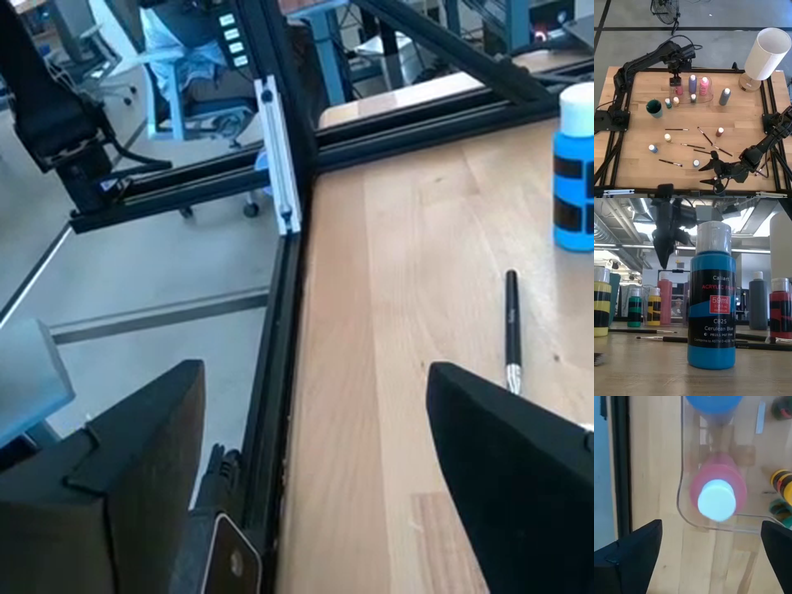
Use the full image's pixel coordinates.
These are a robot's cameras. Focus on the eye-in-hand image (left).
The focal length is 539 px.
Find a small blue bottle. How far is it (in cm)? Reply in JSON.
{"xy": [584, 168], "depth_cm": 30.8}
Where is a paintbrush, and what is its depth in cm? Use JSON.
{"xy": [510, 330], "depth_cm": 30.2}
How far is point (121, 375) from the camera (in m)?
1.713
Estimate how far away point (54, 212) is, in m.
3.127
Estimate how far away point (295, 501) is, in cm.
26.8
